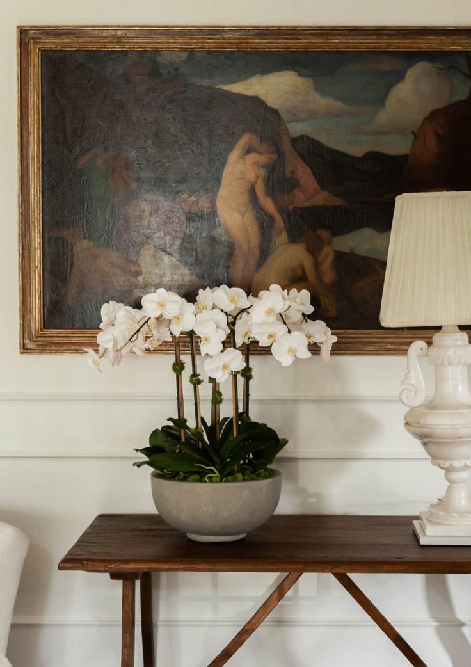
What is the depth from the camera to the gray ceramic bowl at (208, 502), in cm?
183.8
